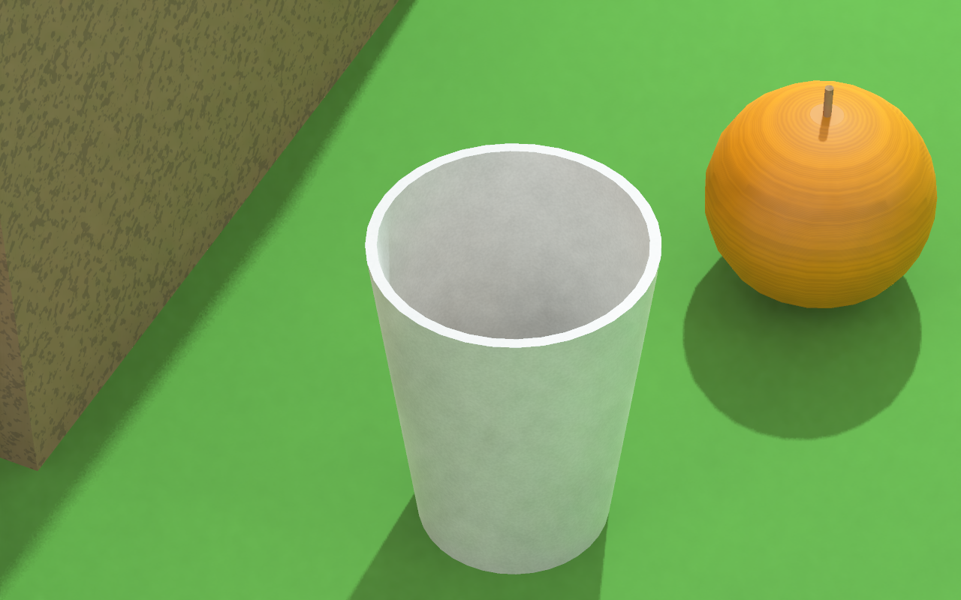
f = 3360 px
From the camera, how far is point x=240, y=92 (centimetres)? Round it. ~100 cm
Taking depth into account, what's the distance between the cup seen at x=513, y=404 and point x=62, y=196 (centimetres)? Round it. ~14 cm
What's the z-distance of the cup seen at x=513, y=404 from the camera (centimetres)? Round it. ~86 cm
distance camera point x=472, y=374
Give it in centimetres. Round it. ~86 cm
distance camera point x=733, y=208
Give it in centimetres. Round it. ~97 cm
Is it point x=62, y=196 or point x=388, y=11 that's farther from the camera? point x=388, y=11
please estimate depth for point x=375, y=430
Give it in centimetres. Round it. ~96 cm
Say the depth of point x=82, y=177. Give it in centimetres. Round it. ~92 cm
